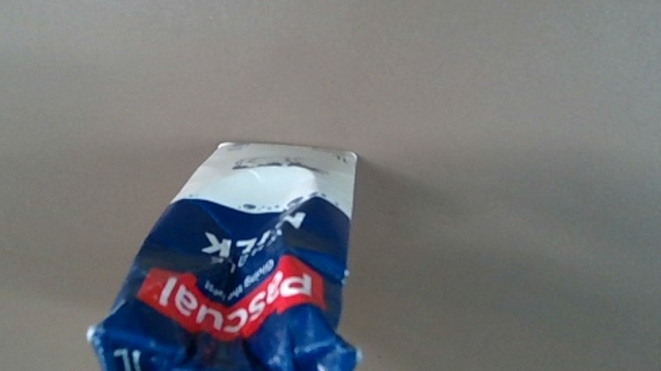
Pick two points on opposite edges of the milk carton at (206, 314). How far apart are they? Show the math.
True span ≈ 5.1 cm
Endpoints: (109, 314), (340, 314)
Apparent span = 340 − 109 = 231 px
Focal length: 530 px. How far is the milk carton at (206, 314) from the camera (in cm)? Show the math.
Depth = focal length × true span / apparent span = 530 × 5.1 / 231 = 11.7 cm
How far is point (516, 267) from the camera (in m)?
0.279
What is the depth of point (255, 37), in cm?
27.4
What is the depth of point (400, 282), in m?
0.290
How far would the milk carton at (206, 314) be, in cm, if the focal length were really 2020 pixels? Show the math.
Depth = focal length × true span / apparent span = 2020 × 5.1 / 231 = 44.6 cm
